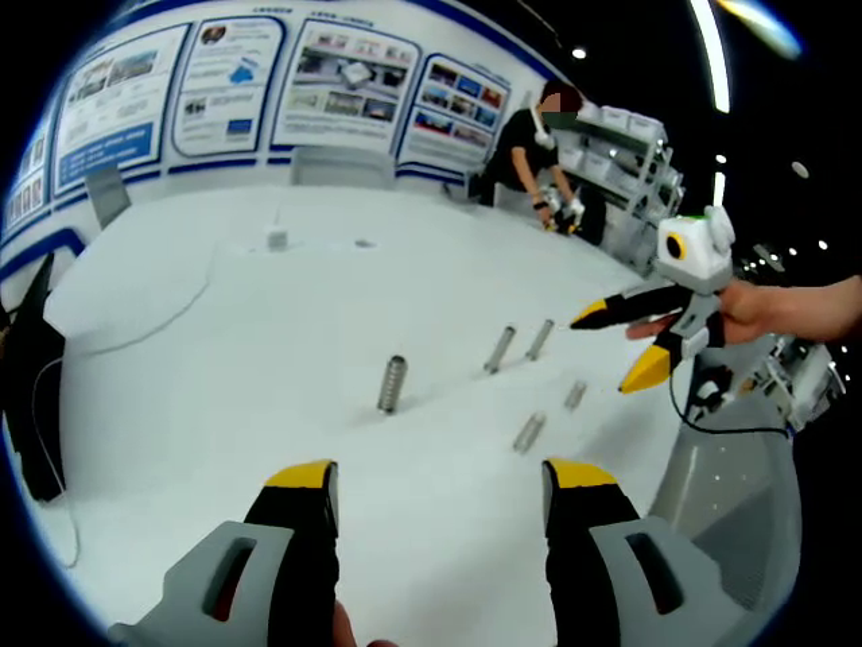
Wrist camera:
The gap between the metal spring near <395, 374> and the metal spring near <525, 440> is 10.8 cm.
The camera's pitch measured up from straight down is 57 deg.
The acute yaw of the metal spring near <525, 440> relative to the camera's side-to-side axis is 51 deg.
